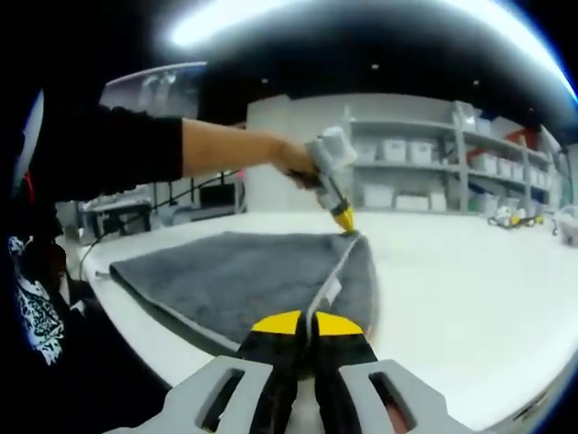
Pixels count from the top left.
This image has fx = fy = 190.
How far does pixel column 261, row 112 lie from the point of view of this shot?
Roughly 2.779 m.
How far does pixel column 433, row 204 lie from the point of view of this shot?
Roughly 2.085 m.
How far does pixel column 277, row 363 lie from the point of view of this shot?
Roughly 0.060 m.
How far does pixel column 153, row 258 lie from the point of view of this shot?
Roughly 0.251 m.
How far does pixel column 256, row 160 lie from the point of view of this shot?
Roughly 0.320 m.
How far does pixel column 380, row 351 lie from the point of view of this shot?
Roughly 0.097 m.
